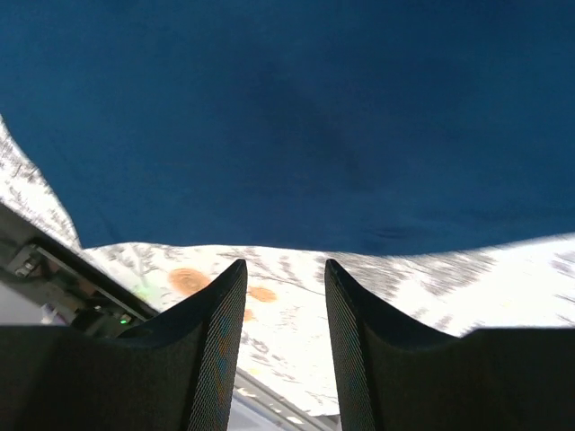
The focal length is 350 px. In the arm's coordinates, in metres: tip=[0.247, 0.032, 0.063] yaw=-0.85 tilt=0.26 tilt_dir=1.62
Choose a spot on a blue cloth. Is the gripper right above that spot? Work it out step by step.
Blue cloth: pixel (368, 126)
Spot straight below the gripper: (306, 189)
Gap right in the picture ≈ 0.027 m
Gap up in the picture ≈ 0.039 m
Picture right, in the arm's axes = (cos(yaw), sin(yaw)) = (cos(-0.85), sin(-0.85)) = (0.660, -0.751)
Picture up, in the arm's axes = (-sin(yaw), cos(yaw)) = (0.751, 0.660)
Move = gap right × picture right + gap up × picture up = 0.027 × (0.660, -0.751) + 0.039 × (0.751, 0.660) = (0.047, 0.005) m
Target = tip + move = (0.247, 0.032) + (0.047, 0.005) = (0.294, 0.037) m
Length of the move = √(0.047² + 0.005²) = 0.047 m
Lined up (within 0.02 m)? 0.047 ≥ 0.02, so no
